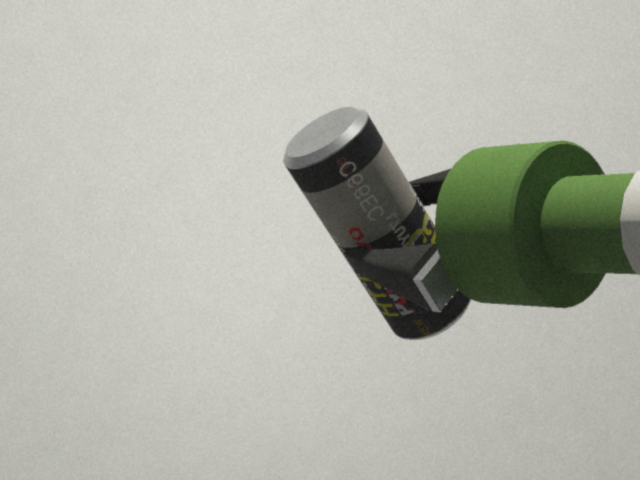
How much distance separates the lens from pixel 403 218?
59.8 cm

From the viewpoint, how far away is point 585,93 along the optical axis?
1.900m

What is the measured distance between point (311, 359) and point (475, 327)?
0.838 ft

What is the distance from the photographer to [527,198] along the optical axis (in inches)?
19.80

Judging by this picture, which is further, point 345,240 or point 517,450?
point 517,450

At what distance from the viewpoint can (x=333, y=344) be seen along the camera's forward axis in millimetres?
1656

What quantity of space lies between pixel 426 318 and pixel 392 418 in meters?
1.005

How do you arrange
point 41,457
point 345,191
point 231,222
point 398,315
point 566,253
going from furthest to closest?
1. point 231,222
2. point 41,457
3. point 398,315
4. point 345,191
5. point 566,253

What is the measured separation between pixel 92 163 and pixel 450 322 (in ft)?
4.172

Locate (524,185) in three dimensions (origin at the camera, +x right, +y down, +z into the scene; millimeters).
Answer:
(93, -25, 502)

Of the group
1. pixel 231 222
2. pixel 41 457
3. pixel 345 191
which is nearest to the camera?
pixel 345 191

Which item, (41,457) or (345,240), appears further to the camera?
(41,457)

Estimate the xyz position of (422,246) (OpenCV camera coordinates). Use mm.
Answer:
(51, 3, 549)

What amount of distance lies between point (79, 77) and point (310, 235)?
19.72 inches

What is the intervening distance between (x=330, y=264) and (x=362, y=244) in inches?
44.24

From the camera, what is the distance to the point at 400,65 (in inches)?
75.55

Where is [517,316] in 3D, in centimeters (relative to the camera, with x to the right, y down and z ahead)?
(30.3, 11.7, 168.8)

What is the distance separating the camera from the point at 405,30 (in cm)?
195.8

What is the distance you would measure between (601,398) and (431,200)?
109.1 cm

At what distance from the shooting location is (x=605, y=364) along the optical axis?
1653 millimetres

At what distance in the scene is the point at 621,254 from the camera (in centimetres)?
47.6

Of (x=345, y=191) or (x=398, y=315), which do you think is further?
(x=398, y=315)

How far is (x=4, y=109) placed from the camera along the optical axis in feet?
6.072
